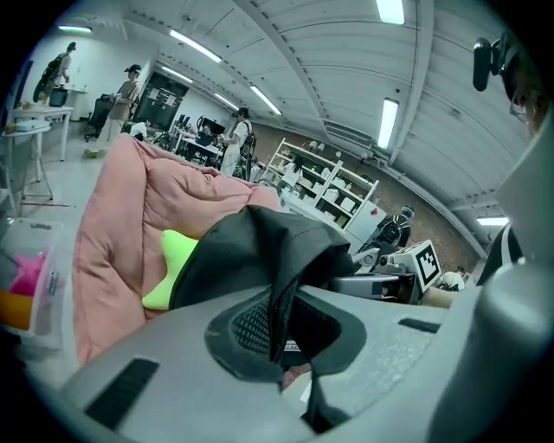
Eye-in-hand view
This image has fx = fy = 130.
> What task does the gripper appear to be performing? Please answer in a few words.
Handling a piece of dark fabric.
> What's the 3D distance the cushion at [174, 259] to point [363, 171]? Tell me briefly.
Looks like 4.03 meters.
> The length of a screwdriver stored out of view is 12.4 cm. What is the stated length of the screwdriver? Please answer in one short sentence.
The stated length of the screwdriver is 12.4 cm.
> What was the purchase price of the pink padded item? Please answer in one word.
Unknown
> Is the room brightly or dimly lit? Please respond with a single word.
Brightly
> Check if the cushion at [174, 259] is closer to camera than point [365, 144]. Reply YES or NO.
YES.
